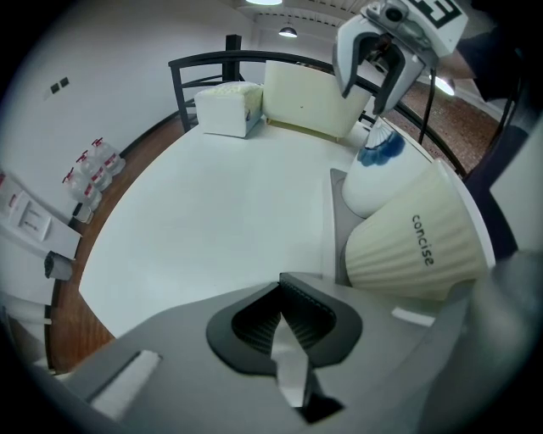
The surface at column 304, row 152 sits 21.1 centimeters from the camera.
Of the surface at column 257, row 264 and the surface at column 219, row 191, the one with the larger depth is the surface at column 219, row 191.
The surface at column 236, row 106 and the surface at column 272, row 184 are 14.2 centimeters apart.
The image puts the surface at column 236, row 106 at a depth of 16.0 centimeters.
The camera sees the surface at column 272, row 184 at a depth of 16.0 centimeters.
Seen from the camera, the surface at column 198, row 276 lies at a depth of 9.5 centimeters.
